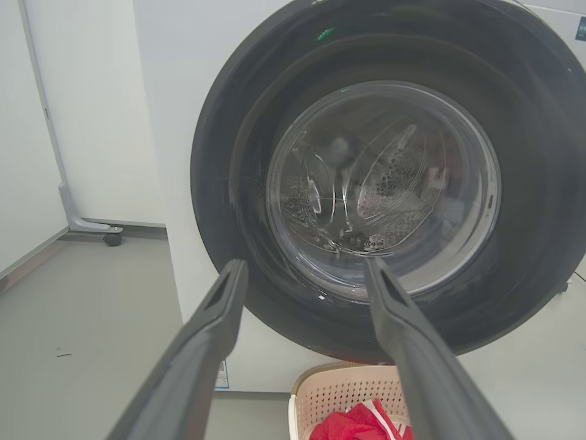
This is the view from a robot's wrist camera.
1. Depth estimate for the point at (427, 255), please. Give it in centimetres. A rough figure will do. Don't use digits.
Forty-four centimetres.
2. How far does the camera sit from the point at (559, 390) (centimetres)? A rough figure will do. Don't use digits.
Sixty-three centimetres.
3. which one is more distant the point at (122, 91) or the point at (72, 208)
The point at (72, 208).
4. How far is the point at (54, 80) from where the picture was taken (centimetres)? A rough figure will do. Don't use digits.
Seventy-five centimetres.
